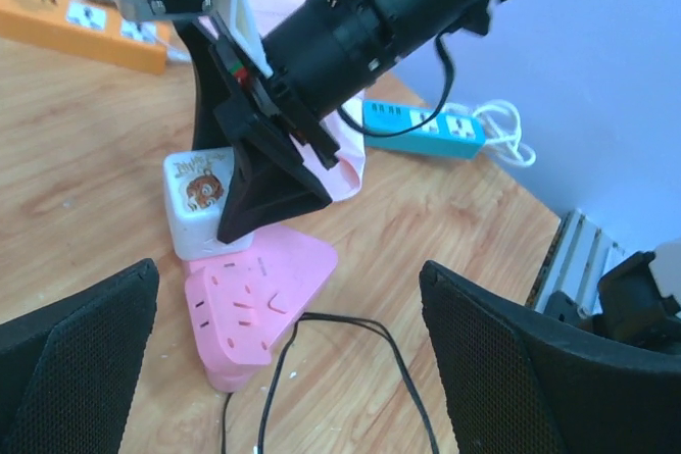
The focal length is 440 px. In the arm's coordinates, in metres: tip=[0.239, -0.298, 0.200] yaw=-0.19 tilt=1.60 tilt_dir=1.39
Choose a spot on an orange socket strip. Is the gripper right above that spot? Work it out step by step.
Orange socket strip: pixel (50, 20)
Spot straight below the gripper: (179, 423)
Error right in the image ≈ -0.190 m
Error up in the image ≈ 0.317 m
Image right, in the arm's axes = (cos(yaw), sin(yaw)) = (cos(-0.19), sin(-0.19)) = (0.982, -0.189)
Image up, in the arm's axes = (-sin(yaw), cos(yaw)) = (0.189, 0.982)
Move = error right * image right + error up * image up = -0.190 * (0.982, -0.189) + 0.317 * (0.189, 0.982) = (-0.127, 0.347) m
Goal = tip + move = (0.239, -0.298) + (-0.127, 0.347) = (0.112, 0.049) m
Distance to move = sqrt((-0.127)^2 + 0.347^2) = 0.370 m
Lined up (within 0.02 m)? 0.370 >= 0.02, so no
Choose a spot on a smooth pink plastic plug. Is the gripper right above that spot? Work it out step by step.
Smooth pink plastic plug: pixel (252, 288)
Spot straight below the gripper: (179, 423)
Error right in the image ≈ 0.026 m
Error up in the image ≈ 0.077 m
Image right, in the arm's axes = (cos(yaw), sin(yaw)) = (cos(-0.19), sin(-0.19)) = (0.982, -0.189)
Image up, in the arm's axes = (-sin(yaw), cos(yaw)) = (0.189, 0.982)
Move = error right * image right + error up * image up = 0.026 * (0.982, -0.189) + 0.077 * (0.189, 0.982) = (0.040, 0.071) m
Goal = tip + move = (0.239, -0.298) + (0.040, 0.071) = (0.279, -0.227) m
Distance to move = sqrt(0.040^2 + 0.071^2) = 0.081 m
Lined up (within 0.02 m)? 0.081 >= 0.02, so no
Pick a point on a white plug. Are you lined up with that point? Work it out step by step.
White plug: pixel (198, 170)
Spot straight below the gripper: (179, 423)
Error right in the image ≈ -0.030 m, ignoring height (the point only appears right of the landing spot because of the viewpoint)
Error up in the image ≈ 0.129 m
Image right, in the arm's axes = (cos(yaw), sin(yaw)) = (cos(-0.19), sin(-0.19)) = (0.982, -0.189)
Image up, in the arm's axes = (-sin(yaw), cos(yaw)) = (0.189, 0.982)
Move = error right * image right + error up * image up = -0.030 * (0.982, -0.189) + 0.129 * (0.189, 0.982) = (-0.005, 0.132) m
Goal = tip + move = (0.239, -0.298) + (-0.005, 0.132) = (0.234, -0.166) m
Distance to move = sqrt((-0.005)^2 + 0.132^2) = 0.132 m
Lined up (within 0.02 m)? 0.132 >= 0.02, so no
